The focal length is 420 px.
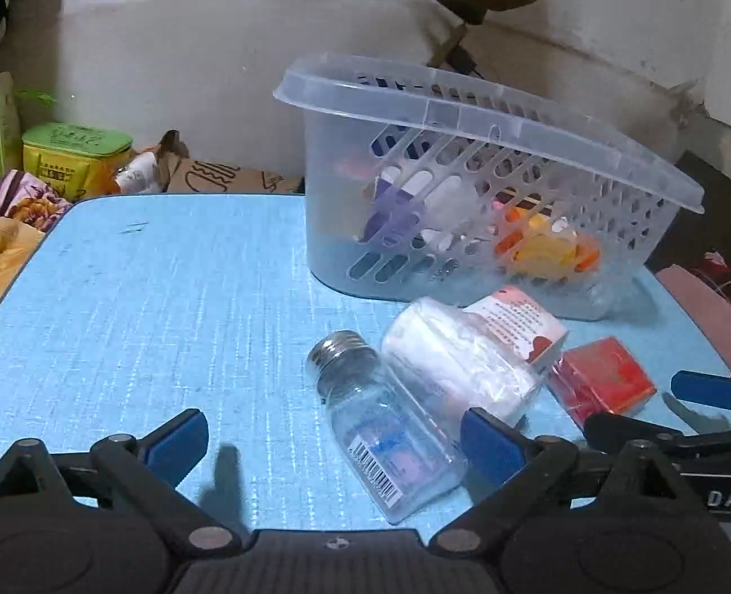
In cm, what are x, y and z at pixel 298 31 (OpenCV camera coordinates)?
(-13.7, -60.0, 80.2)

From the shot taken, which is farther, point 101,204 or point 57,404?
point 101,204

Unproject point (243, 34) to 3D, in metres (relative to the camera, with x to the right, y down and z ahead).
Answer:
(-0.261, -0.600, 0.787)

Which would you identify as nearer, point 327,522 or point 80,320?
point 327,522

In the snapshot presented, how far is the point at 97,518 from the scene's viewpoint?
54mm

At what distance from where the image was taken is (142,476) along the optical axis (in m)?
0.073

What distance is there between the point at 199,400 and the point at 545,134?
0.212 meters

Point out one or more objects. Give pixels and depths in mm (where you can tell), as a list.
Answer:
- glass bottle (379, 431)
- blue table (109, 313): 216 mm
- white wrapped roll (458, 358): 169 mm
- pink-and-white box (520, 324): 222 mm
- clear slotted basket (447, 189)

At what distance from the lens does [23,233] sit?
2.019ft

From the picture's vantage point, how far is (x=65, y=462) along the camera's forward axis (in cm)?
7.6

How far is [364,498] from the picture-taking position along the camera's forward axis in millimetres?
159

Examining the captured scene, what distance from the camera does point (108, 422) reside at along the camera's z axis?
0.529 ft

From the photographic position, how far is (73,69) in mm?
739

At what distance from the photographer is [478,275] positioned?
0.256 m

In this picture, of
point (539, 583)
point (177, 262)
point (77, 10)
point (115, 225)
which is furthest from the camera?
point (77, 10)

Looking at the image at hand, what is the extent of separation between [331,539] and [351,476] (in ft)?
0.375

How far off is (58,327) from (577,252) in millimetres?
322

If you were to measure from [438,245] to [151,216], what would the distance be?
228 millimetres
